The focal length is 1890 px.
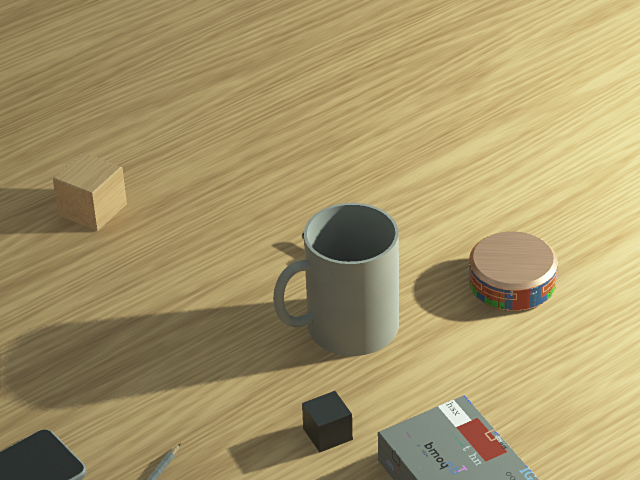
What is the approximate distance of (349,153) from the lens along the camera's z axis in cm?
200.1

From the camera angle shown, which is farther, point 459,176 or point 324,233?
point 459,176

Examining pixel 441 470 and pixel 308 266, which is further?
pixel 308 266

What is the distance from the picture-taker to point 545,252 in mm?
1816

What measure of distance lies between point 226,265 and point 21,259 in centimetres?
20.6

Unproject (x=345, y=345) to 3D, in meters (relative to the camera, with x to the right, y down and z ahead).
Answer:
(0.024, 0.098, 1.758)

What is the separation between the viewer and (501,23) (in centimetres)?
218.0

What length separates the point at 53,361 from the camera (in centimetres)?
177.2

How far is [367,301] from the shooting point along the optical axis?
1724 mm

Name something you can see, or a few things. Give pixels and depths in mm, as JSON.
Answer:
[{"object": "mug", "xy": [347, 290], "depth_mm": 1712}, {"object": "block", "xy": [327, 421], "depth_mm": 1655}]

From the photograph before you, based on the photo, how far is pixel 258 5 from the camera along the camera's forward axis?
7.295 feet

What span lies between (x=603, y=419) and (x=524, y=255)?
198 mm

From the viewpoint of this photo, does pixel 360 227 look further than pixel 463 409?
Yes

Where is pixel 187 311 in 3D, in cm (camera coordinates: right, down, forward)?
(-12.8, 6.9, 181.9)

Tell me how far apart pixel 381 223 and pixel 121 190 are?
0.314 meters

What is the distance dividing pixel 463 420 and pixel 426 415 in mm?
33

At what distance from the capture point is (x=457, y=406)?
65.28 inches

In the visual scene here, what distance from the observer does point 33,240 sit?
6.258ft
